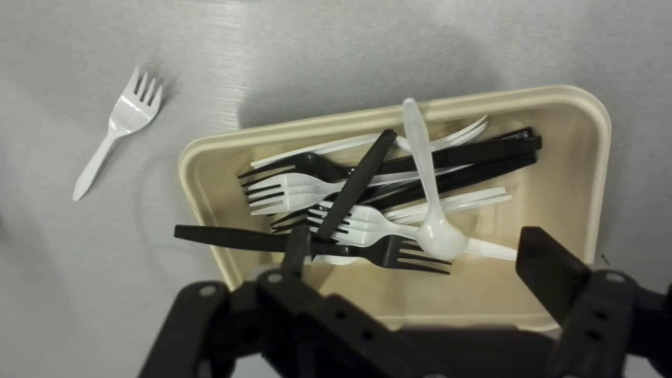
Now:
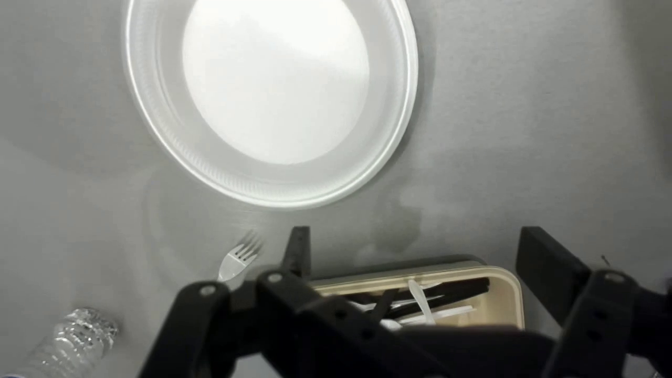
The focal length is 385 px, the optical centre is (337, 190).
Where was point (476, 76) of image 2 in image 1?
out of view
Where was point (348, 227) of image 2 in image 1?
[314, 42]
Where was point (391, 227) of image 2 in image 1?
[388, 44]
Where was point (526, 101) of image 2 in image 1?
out of view
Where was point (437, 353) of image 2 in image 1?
on the gripper
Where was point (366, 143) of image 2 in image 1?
out of view
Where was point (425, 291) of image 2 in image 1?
[437, 155]
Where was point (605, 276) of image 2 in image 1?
on the gripper
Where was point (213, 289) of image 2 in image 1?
on the gripper
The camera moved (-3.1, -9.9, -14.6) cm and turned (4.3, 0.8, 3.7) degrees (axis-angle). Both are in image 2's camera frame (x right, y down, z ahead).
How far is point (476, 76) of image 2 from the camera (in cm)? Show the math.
Match in image 1: out of view, so can't triangulate
Depth ≈ 28.8 cm
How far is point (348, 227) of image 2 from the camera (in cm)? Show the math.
Match in image 1: (314, 42)
Lens distortion: small
Corrected for the turn = (314, 42) rotated by (-4.3, -0.8, -3.7) degrees = (301, 76)
Shift in y = 76 - 227 = -151 px
Pixels from centre = 76 - 190 = -114 px
Depth = (focal length × move down - pixels from centre × move ahead) / shift = (385 × (-9.9) - (-114) × (-14.6)) / (-151) = (-3811.5 - 1664.4) / (-151) = -5475.9 / (-151) = 36.3 cm
